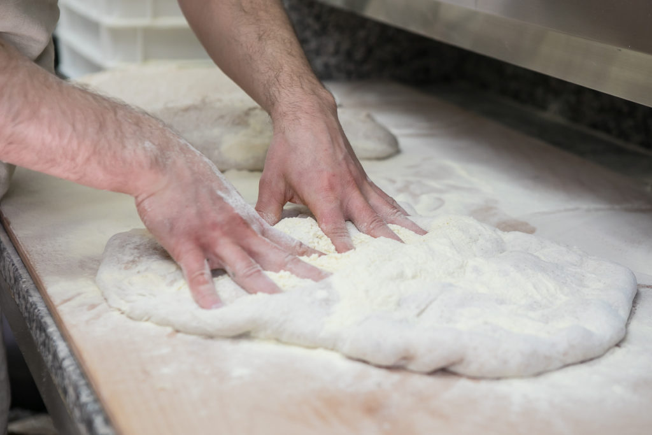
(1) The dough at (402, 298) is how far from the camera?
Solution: About 959 mm.
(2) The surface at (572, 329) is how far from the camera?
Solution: About 926 mm.
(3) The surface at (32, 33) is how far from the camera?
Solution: About 1141 mm.
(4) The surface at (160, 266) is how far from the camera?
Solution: About 1014 mm.
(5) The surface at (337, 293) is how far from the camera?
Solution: About 962 mm.
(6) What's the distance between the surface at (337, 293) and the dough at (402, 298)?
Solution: I get 61 mm.
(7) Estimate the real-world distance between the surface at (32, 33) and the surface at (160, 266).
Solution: 330 mm or so.
